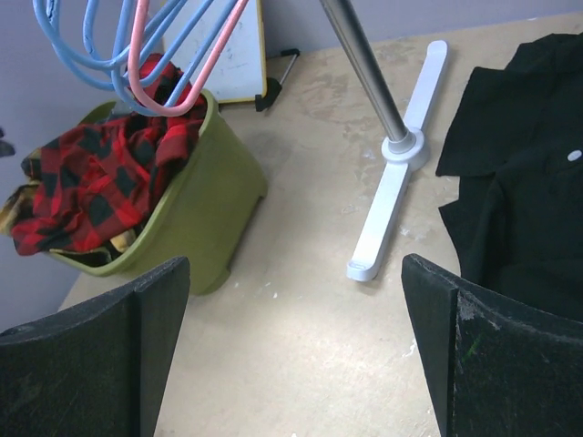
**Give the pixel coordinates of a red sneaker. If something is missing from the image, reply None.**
None

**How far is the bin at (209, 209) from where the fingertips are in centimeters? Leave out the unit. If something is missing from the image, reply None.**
33.3

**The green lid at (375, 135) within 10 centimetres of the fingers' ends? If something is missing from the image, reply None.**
None

